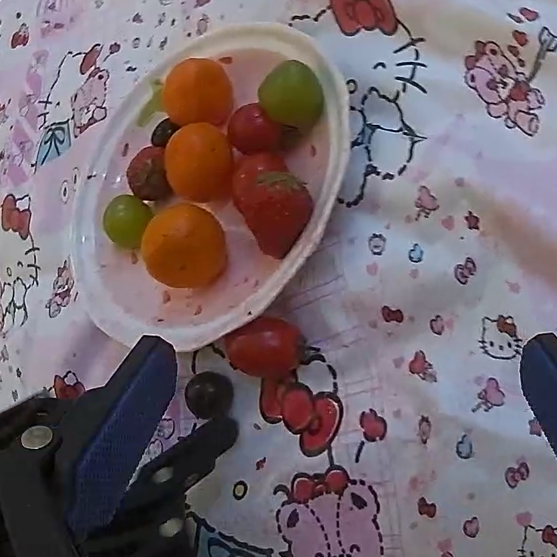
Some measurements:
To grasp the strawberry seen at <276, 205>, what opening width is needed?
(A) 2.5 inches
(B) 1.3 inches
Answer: B
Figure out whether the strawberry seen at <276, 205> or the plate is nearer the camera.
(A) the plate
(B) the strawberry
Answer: B
